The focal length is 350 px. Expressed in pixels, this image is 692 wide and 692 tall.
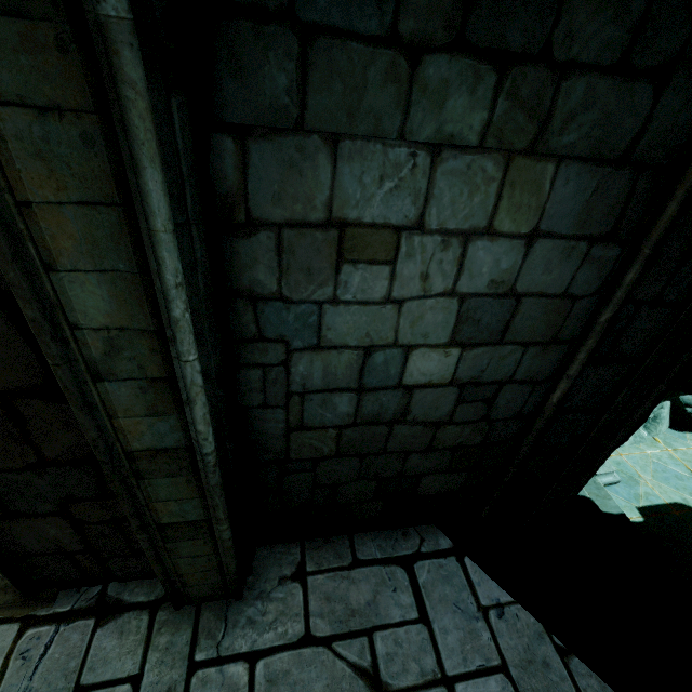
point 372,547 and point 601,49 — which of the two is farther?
point 372,547

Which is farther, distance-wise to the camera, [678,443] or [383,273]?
[678,443]

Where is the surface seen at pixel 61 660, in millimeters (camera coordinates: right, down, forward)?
(-1951, 2151, 2369)

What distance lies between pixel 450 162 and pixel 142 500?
7.38 feet

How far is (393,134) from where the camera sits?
1.39 m

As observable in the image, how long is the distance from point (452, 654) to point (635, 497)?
21.0 ft

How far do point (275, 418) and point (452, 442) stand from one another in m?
1.37

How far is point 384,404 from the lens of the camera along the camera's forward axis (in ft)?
7.45

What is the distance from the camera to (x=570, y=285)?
6.43 ft

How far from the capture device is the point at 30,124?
2.92ft

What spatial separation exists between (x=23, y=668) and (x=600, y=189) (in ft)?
14.8

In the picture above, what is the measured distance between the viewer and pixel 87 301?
1.18m

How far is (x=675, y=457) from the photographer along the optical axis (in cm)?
768

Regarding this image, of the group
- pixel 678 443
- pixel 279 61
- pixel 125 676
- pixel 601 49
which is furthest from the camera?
pixel 678 443

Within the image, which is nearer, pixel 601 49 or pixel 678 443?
pixel 601 49

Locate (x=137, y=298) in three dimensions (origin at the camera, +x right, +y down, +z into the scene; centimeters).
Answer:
(-72, -16, 120)

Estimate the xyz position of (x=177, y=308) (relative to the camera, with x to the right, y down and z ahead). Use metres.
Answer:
(-0.60, -0.13, 1.22)

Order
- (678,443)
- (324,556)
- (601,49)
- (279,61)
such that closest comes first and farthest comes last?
(279,61)
(601,49)
(324,556)
(678,443)

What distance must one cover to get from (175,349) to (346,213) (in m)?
0.91

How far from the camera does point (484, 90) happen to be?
1.34m

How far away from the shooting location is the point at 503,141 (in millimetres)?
1473

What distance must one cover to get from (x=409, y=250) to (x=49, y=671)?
356 centimetres

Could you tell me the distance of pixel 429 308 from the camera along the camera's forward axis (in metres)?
1.88
